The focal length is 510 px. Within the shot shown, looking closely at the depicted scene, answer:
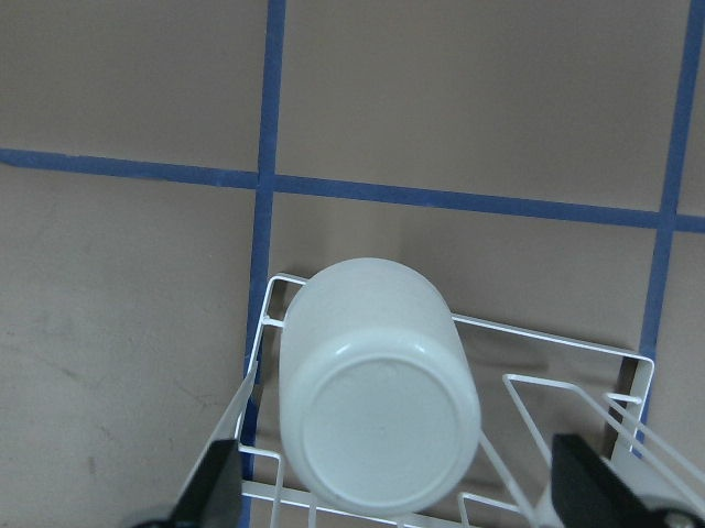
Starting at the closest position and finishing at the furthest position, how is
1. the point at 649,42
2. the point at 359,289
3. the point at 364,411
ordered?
1. the point at 364,411
2. the point at 359,289
3. the point at 649,42

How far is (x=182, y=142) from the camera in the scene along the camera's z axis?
290 millimetres

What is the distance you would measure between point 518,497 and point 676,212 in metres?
0.194

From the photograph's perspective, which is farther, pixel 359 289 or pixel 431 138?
pixel 431 138

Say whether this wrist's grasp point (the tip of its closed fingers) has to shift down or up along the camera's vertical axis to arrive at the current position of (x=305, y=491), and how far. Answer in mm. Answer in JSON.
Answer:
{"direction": "down", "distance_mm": 81}

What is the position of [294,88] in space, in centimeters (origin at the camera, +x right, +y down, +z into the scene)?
(-3.4, -9.9, 28.7)

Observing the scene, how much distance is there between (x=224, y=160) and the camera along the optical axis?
0.291m

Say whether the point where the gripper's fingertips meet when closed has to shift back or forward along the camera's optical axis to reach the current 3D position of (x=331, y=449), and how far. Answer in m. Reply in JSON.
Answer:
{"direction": "back", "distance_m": 0.019}

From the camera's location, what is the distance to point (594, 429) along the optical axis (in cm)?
30.8

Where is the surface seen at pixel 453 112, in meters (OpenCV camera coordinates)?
(0.055, -0.085, 0.289)

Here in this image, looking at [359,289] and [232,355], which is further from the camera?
[232,355]

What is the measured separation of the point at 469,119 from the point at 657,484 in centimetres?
23.5

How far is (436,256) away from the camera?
29.7 centimetres

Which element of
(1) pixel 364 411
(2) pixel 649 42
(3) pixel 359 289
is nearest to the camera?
(1) pixel 364 411

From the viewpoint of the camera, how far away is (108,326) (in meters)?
0.301

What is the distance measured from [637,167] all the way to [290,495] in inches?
11.08

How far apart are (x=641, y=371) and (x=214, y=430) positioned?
256 mm

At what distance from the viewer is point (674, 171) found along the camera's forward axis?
0.959 ft

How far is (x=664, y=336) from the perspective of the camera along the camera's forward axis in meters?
0.302

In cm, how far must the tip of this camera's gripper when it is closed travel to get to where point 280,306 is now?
15.2

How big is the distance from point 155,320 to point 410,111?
0.625ft

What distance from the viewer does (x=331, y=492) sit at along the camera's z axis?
143mm

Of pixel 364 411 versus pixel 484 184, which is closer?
pixel 364 411

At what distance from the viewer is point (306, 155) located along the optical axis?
29.1 centimetres

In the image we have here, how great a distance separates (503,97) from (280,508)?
0.278 meters

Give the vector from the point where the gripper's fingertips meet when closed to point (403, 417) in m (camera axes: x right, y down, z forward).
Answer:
(0.002, -0.015, -0.019)

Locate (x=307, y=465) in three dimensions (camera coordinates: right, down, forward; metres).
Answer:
(-0.013, 0.056, 0.142)
